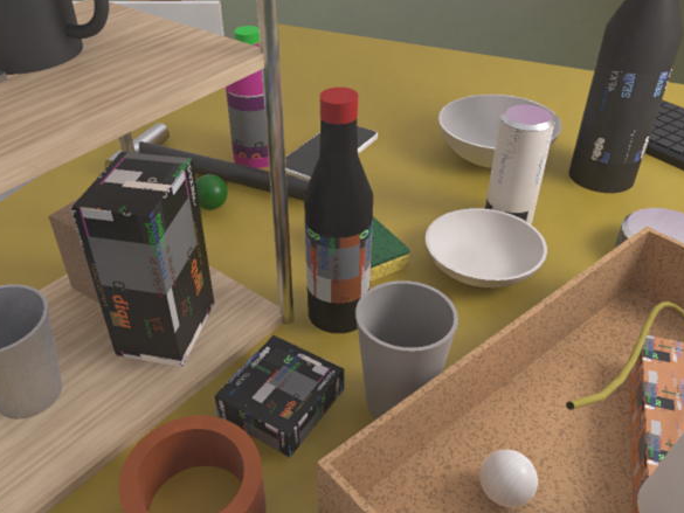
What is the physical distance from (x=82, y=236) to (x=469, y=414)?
1.137ft

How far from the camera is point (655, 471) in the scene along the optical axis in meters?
0.44

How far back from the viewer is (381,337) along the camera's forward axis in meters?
0.56

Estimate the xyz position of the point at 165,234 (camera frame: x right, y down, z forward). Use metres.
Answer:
(-0.139, -0.017, 0.510)

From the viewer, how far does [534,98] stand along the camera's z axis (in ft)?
3.36

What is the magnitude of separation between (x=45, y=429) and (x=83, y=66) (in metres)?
0.29

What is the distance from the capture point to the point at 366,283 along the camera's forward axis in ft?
2.01

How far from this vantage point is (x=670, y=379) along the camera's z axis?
0.54 m

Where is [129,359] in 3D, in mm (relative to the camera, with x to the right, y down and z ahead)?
(-194, 94, 589)

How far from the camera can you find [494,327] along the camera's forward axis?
2.108ft

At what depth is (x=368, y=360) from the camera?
0.51m

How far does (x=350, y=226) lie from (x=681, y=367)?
0.29 metres

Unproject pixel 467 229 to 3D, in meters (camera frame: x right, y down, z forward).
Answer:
(0.137, -0.030, 0.743)

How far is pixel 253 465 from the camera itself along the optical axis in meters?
0.46

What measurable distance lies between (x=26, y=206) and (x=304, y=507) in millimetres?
543

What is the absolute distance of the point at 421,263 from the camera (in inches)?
28.23
